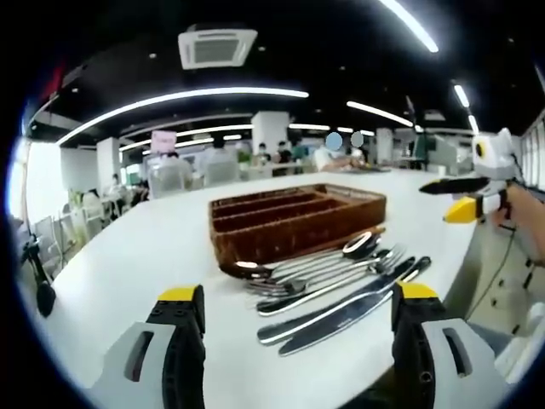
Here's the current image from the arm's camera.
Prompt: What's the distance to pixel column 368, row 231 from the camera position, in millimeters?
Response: 291 mm

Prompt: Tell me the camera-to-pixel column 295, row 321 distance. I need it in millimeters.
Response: 136 mm

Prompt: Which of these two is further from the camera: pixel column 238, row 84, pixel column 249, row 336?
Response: pixel column 238, row 84

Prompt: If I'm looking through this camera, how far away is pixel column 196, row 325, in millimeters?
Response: 70 mm

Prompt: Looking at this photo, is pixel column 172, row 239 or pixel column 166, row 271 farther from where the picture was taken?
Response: pixel column 172, row 239

